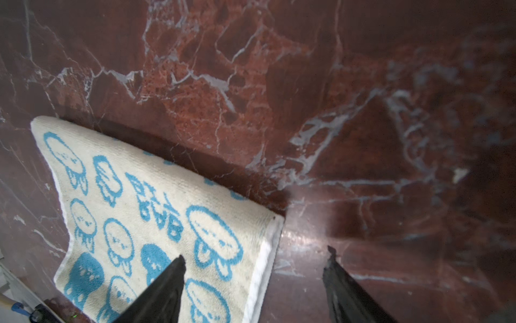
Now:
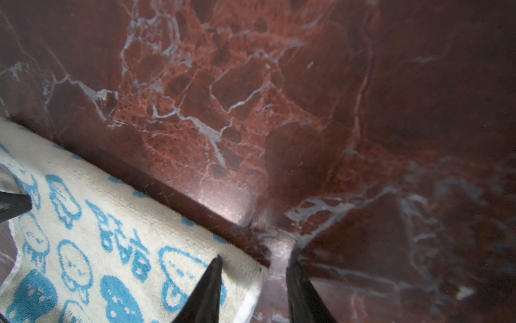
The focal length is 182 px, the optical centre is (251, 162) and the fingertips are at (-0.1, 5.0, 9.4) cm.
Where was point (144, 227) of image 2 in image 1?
[173, 187]
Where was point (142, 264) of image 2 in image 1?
[175, 226]
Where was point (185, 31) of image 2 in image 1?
[191, 2]
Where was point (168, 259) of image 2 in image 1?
[194, 218]
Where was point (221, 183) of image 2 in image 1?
[233, 128]
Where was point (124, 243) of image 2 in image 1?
[159, 209]
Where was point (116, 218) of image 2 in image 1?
[150, 185]
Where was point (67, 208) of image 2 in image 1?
[110, 188]
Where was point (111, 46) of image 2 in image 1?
[135, 33]
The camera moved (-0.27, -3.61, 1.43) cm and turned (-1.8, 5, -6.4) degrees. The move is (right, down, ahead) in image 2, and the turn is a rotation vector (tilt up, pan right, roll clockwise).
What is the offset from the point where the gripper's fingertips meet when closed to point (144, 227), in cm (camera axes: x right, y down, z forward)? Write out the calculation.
In image 1: (173, 187)
Lens distortion: small
Without the rotation = (173, 187) rotated by (1.8, -5, 6.4) degrees = (152, 172)
Disparity in y = 172 − 227 = -55 px
Pixels from centre = 172 − 162 = 10 px
Depth = (focal length × move down − pixels from centre × move ahead) / disparity = (182 × (-3.61) − 10 × 1.43) / (-55) = (-657.02 − 14.3) / (-55) = -671.32 / (-55) = 12.2 cm
Right of the camera ≈ -7.2 cm
Down from the camera ≈ 4.0 cm
From the fingertips = (right, down, depth) − fingertips = (-7.2, 4.0, 12.2) − (-0.1, 5.0, 9.4) = (-7.1, -1.0, 2.8) cm
Between the fingers? no
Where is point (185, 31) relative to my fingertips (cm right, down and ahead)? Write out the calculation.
In image 1: (191, 2)
Lens distortion: small
Without the rotation = (191, 2) rotated by (1.8, -5, 6.4) degrees = (191, -20)
Disparity in y = -20 − 31 = -51 px
Pixels from centre = -20 − 162 = -182 px
Depth = (focal length × move down − pixels from centre × move ahead) / disparity = (182 × (-3.61) − (-182) × 1.43) / (-51) = (-657.02 − (-260.26)) / (-51) = -396.76 / (-51) = 7.8 cm
Right of the camera ≈ -2.8 cm
Down from the camera ≈ -5.2 cm
From the fingertips = (right, down, depth) − fingertips = (-2.8, -5.2, 7.8) − (-0.1, 5.0, 9.4) = (-2.7, -10.2, -1.6) cm
Between the fingers? no
